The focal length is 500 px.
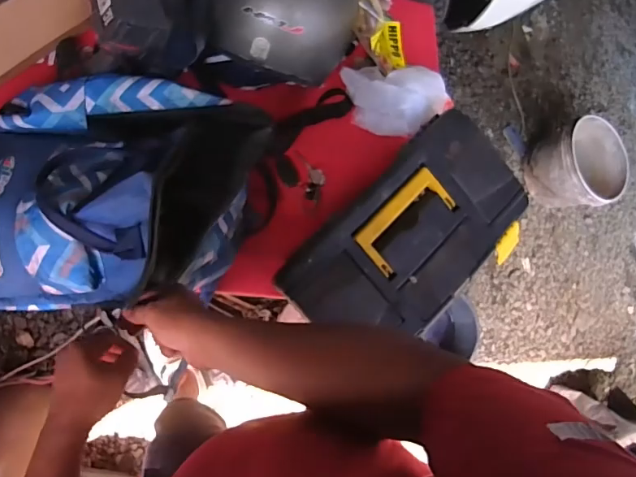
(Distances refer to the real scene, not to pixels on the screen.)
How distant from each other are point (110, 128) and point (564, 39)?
212.9 centimetres

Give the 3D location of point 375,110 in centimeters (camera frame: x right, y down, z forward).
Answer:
(9.7, -20.3, 78.0)

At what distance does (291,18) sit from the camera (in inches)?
25.08

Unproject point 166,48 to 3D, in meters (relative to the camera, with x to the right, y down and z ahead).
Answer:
(-0.195, -0.262, 0.622)

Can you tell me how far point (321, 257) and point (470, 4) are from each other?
0.922 meters

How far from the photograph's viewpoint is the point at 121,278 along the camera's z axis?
0.562 metres

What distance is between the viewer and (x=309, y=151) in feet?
2.763

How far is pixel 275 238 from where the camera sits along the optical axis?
793mm

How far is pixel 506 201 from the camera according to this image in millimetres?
729

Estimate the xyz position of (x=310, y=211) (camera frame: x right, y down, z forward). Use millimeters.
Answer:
(-12, -44, 826)

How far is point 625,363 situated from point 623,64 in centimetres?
139.4

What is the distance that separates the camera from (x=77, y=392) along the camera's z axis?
0.459 meters

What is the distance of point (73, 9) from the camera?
1.967ft

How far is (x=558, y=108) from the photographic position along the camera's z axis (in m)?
1.913

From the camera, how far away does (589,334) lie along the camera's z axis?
1819 mm
